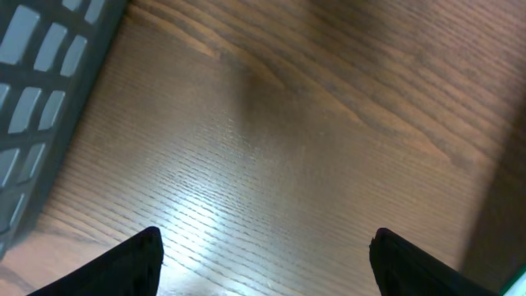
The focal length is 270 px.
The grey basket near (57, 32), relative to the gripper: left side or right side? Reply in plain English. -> Pretty sure it's left.
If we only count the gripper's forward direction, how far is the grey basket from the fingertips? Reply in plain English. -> About 3.2 inches along the axis.
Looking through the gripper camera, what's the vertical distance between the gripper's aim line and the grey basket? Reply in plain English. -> The grey basket is 2.6 inches up.
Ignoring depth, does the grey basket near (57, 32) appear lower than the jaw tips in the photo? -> No.
